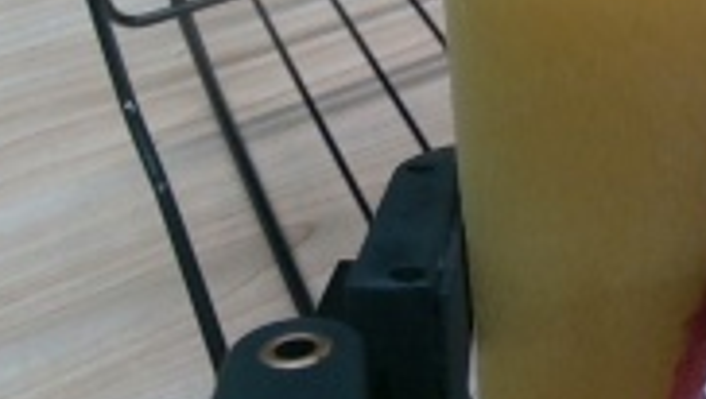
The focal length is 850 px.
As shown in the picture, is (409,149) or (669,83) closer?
(669,83)

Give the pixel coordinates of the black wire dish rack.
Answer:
[277,94]

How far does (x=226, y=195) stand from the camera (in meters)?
0.227

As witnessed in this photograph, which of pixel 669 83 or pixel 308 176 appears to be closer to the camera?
pixel 669 83

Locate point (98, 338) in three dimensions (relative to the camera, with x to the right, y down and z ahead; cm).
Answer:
(-5.6, 3.1, 20.5)

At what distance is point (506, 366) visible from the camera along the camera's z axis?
0.297ft

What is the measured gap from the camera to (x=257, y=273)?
210 mm

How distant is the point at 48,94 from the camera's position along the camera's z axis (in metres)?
0.261

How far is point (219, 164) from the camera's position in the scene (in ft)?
0.769

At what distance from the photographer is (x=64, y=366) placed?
202mm

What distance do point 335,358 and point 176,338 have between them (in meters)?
0.140

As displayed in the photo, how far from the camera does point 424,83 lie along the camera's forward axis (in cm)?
24.2

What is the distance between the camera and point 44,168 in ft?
0.793

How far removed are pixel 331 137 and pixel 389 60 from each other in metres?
0.036

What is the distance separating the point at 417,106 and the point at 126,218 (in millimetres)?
81

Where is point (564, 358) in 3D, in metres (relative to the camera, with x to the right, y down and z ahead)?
(0.022, 0.017, 0.087)

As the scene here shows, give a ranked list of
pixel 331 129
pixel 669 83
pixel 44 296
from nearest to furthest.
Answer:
pixel 669 83 < pixel 44 296 < pixel 331 129

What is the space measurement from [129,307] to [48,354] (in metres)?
0.019
